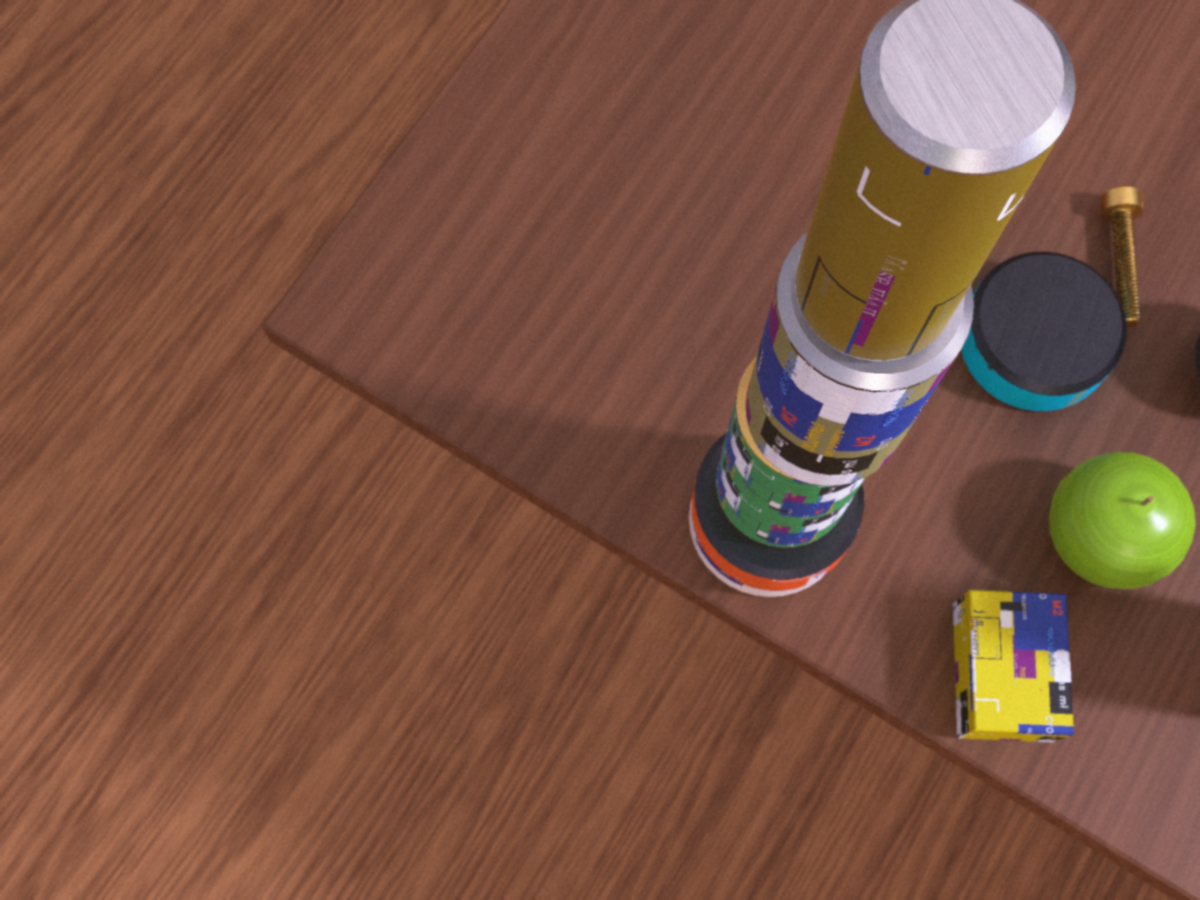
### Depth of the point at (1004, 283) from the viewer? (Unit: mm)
Its depth is about 780 millimetres.

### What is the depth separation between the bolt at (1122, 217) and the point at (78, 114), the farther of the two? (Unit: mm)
By about 818 millimetres.

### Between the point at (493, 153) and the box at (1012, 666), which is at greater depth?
Probably the point at (493, 153).

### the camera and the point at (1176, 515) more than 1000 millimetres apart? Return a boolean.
false

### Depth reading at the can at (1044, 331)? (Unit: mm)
The camera is 772 millimetres from the can at (1044, 331).

